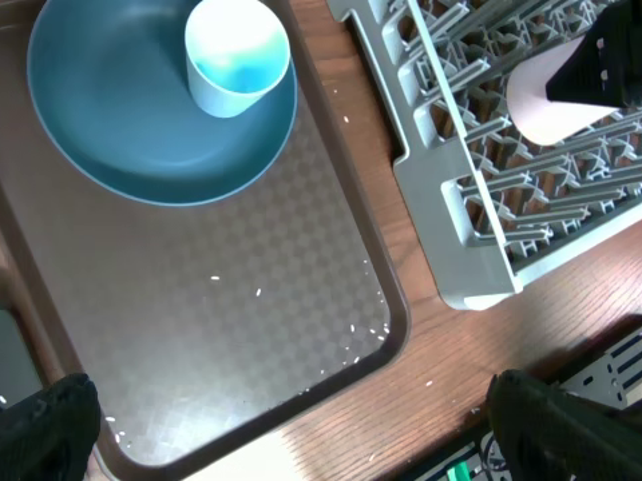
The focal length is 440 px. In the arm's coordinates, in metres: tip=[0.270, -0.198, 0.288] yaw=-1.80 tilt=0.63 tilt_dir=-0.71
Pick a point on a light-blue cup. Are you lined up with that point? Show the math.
Light-blue cup: pixel (236, 35)
Where the gripper would land if it went straight down: (178, 309)
Offset right in the picture: about 0.031 m
Offset up in the picture: about 0.217 m
Picture right, in the arm's axes = (cos(yaw), sin(yaw)) = (cos(-1.80), sin(-1.80)) = (-0.227, -0.974)
Picture up, in the arm's axes = (-sin(yaw), cos(yaw)) = (0.974, -0.227)
Move = offset right * picture right + offset up * picture up = 0.031 * (-0.227, -0.974) + 0.217 * (0.974, -0.227) = (0.204, -0.079) m
New position = tip + move = (0.270, -0.198) + (0.204, -0.079) = (0.474, -0.277) m
Distance to move = sqrt(0.204^2 + (-0.079)^2) = 0.219 m
Lined up (within 0.02 m)? 0.219 >= 0.02, so no
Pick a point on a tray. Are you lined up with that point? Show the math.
Tray: pixel (224, 306)
Where the gripper would land if it went straight down: (178, 309)
Offset right in the picture: about 0.039 m
Offset up in the picture: about 0.002 m
Picture right, in the arm's axes = (cos(yaw), sin(yaw)) = (cos(-1.80), sin(-1.80)) = (-0.227, -0.974)
Picture up, in the arm's axes = (-sin(yaw), cos(yaw)) = (0.974, -0.227)
Move = offset right * picture right + offset up * picture up = 0.039 * (-0.227, -0.974) + 0.002 * (0.974, -0.227) = (-0.007, -0.038) m
New position = tip + move = (0.270, -0.198) + (-0.007, -0.038) = (0.263, -0.236) m
Distance to move = sqrt((-0.007)^2 + (-0.038)^2) = 0.039 m
Lined up (within 0.02 m)? 0.039 >= 0.02, so no
